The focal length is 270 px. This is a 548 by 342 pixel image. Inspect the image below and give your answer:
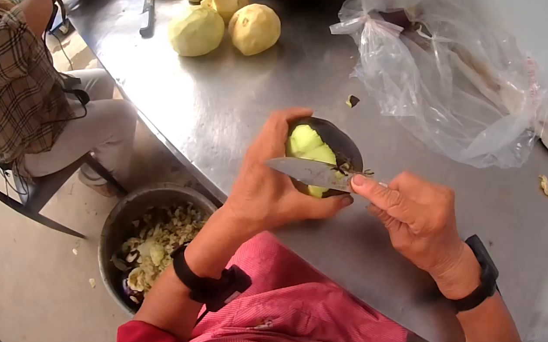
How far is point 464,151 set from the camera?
0.326 meters

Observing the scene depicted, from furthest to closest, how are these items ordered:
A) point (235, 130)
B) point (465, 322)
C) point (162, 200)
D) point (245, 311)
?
point (162, 200) > point (245, 311) > point (235, 130) > point (465, 322)

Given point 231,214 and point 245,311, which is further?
point 245,311

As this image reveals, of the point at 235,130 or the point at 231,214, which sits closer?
the point at 231,214

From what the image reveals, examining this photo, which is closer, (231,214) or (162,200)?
(231,214)

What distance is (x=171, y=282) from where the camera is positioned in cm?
26.8

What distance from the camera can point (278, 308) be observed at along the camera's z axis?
42.9 cm

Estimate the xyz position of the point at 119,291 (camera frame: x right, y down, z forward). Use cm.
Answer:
(-62.1, 48.7, 86.1)

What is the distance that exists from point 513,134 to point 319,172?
408 mm

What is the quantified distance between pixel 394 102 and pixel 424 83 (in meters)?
0.089

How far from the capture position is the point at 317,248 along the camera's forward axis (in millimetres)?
307

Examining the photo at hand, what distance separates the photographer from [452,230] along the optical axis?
21.8 cm

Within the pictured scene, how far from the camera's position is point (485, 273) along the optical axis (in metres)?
0.210

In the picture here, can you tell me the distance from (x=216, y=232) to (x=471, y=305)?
0.289 m

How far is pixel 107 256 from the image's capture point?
895 millimetres

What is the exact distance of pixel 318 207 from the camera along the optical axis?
248 mm

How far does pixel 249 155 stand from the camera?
0.261 m

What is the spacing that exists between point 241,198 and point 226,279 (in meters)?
0.122

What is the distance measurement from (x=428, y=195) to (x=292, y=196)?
0.129 m

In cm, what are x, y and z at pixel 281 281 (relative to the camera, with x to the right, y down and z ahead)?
(1.0, 20.7, 47.1)

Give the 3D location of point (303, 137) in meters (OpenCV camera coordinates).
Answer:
(0.028, -0.031, 0.247)

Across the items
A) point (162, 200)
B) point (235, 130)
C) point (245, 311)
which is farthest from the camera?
point (162, 200)

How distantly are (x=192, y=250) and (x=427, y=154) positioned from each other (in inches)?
13.50
